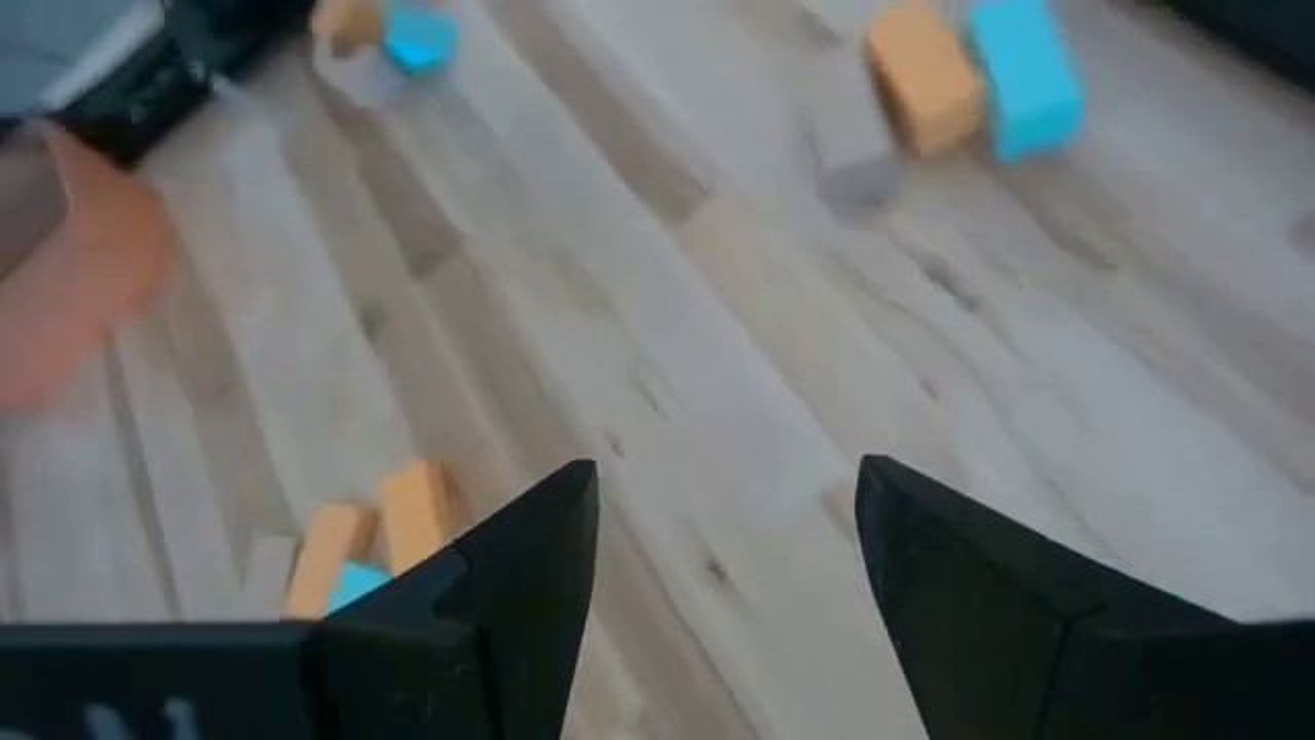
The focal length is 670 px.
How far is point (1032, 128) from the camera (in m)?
0.273
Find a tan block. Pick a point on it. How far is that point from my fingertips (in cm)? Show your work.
Where the fingertips would meet: pixel (728, 488), depth ≈ 10.9 cm
Tan block: pixel (414, 492), depth ≈ 33.4 cm
Ahead = object depth - fingertip depth = 33.4 - 10.9 = 22.5 cm
Right of the fingertips ≈ -13.6 cm
Down from the fingertips ≈ 4.0 cm
Distance = sqrt(ahead^2 + right^2 + down^2) = sqrt(22.5^2 + (-13.6)^2 + 4.0^2) = 26.6 cm
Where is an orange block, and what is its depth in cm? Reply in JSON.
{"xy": [933, 85], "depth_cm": 28.1}
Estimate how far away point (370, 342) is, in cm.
39.1
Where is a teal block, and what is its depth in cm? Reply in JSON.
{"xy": [1038, 101], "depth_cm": 26.4}
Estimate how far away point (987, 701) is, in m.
0.070
